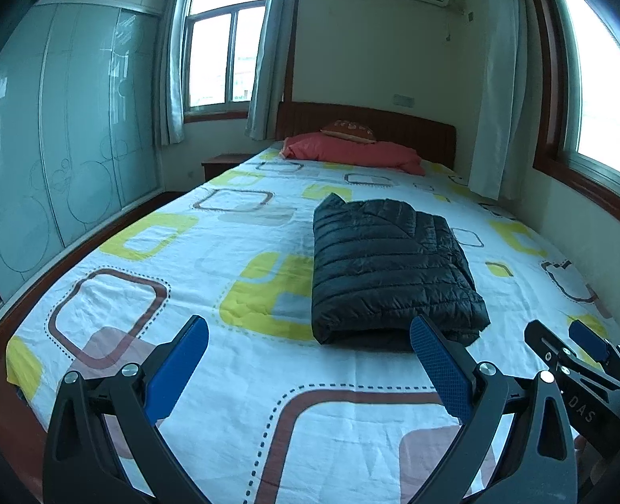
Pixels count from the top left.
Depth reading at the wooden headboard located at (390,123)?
The wooden headboard located at (390,123) sits about 1622 millimeters away.
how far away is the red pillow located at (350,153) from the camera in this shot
It's roughly 1368 millimeters from the lens.
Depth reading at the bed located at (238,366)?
I'd estimate 281 millimeters.
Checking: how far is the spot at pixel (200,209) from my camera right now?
It's about 698 millimeters away.
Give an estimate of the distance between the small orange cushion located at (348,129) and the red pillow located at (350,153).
211 millimeters or so.
